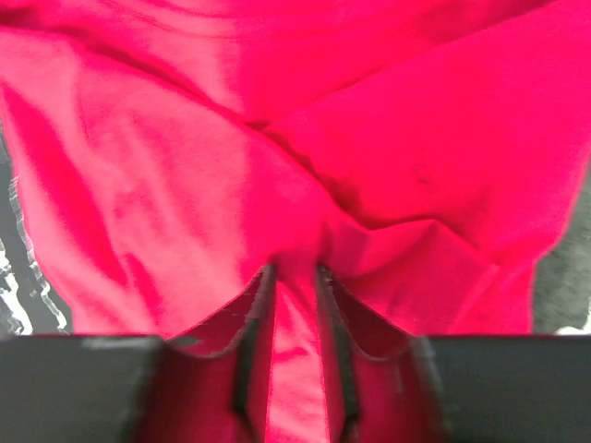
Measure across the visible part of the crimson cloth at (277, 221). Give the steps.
Real span ≈ 23.3 cm
Opposite edges: (26, 221), (566, 221)
Span in pixels = 566 - 26 = 540 px
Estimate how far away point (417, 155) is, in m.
0.126
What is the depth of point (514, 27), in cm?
11.0
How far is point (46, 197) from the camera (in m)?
0.170
